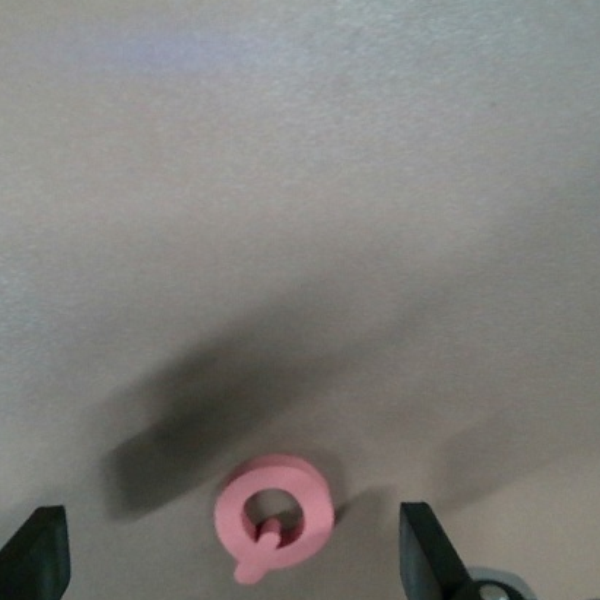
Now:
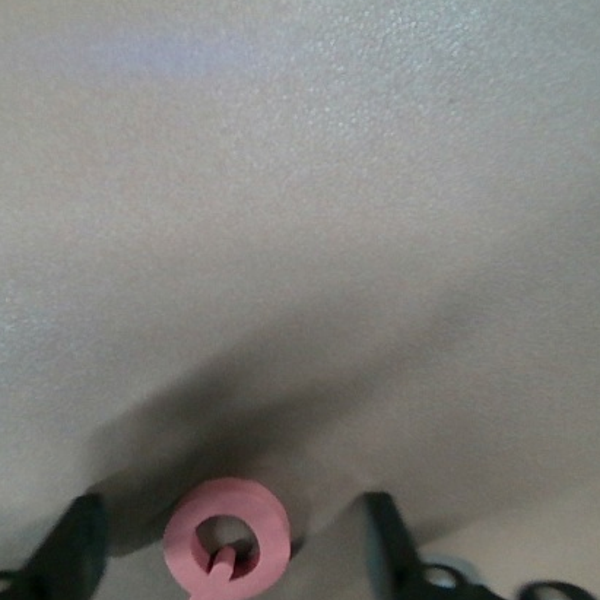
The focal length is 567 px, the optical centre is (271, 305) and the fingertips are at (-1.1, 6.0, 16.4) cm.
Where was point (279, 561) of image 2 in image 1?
[323, 528]
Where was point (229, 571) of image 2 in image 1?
[276, 540]
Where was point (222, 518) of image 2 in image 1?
[268, 491]
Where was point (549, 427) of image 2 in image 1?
[562, 402]
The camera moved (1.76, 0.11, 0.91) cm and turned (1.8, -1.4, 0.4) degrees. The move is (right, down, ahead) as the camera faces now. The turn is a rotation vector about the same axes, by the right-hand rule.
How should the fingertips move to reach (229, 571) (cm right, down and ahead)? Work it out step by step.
Same point in image 1: (276, 540)
Lens distortion: small
With the camera's turn undone = (276, 540) rotated by (-1.8, 1.4, -0.4) degrees = (292, 561)
Disparity in x = 292 - 229 = 63 px
Pixels from centre = 292 - 271 = 21 px
Depth = (focal length · move right - pixels from centre · move ahead) / disparity = (567 · 1.76 - 21 · 0.91) / 63 = (997.92 - 19.11) / 63 = 978.81 / 63 = 15.5 cm
Right of the camera = (x - centre x) · depth / focal length = (229 - 271) · 15.5 / 567 = -1.1 cm
Down from the camera = (y - centre y) · depth / focal length = (571 - 305) · 15.5 / 567 = 7.3 cm
Offset = (right, down, depth) - fingertips = (-1.1, 7.3, 15.5) - (-1.1, 6.0, 16.4) = (0.0, 1.3, -0.9) cm
Is that point where the fingertips would close? maybe
